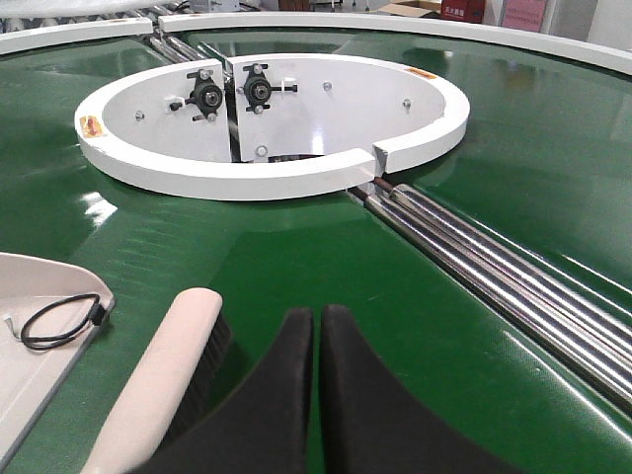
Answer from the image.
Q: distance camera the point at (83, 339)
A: It's about 0.40 metres away.
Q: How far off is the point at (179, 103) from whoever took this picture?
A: The depth is 0.98 metres.
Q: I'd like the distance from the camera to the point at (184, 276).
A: It's 0.48 metres away.
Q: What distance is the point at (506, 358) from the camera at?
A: Around 0.39 metres.
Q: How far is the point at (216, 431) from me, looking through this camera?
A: Somewhere near 0.07 metres.
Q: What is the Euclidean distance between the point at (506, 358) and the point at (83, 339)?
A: approx 0.34 metres
